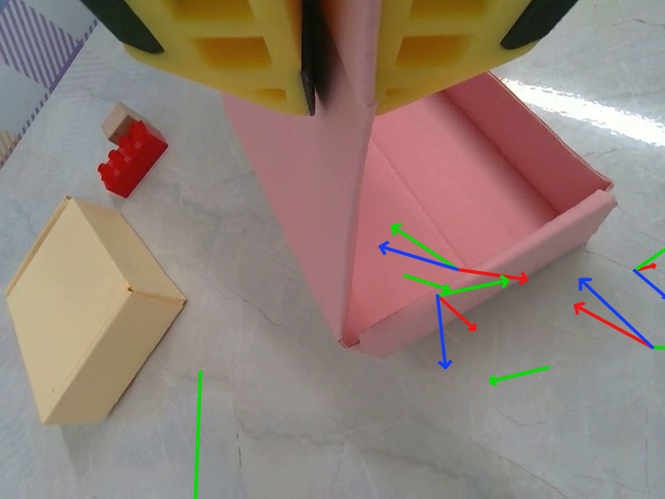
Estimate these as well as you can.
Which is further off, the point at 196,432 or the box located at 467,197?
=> The point at 196,432.
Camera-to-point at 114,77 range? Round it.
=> 47 centimeters.
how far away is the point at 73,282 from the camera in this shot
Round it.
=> 29 centimeters.
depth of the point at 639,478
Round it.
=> 14 centimeters.
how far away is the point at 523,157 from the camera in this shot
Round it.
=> 18 centimeters.
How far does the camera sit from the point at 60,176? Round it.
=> 46 centimeters.
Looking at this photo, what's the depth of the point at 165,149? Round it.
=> 36 centimeters.
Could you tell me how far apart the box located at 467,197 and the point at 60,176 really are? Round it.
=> 47 centimeters.
